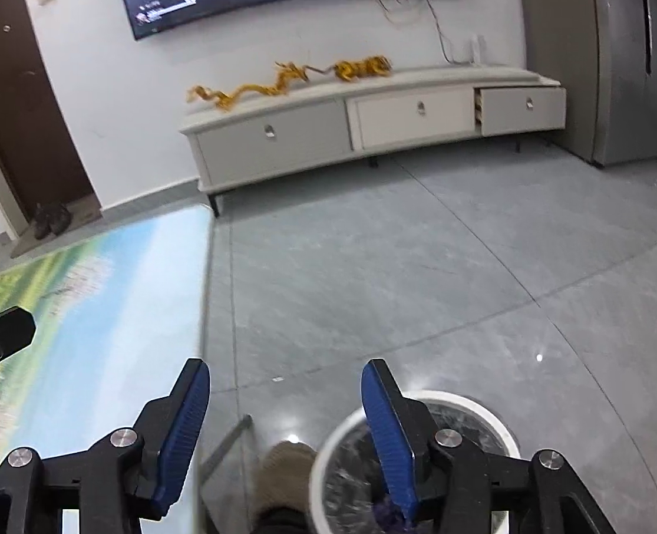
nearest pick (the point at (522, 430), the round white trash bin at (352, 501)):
round white trash bin at (352, 501)
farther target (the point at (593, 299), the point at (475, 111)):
point at (475, 111)
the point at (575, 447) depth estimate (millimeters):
533
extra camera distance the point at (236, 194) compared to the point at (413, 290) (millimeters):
625
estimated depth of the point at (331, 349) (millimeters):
842
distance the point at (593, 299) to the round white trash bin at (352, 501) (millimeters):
878
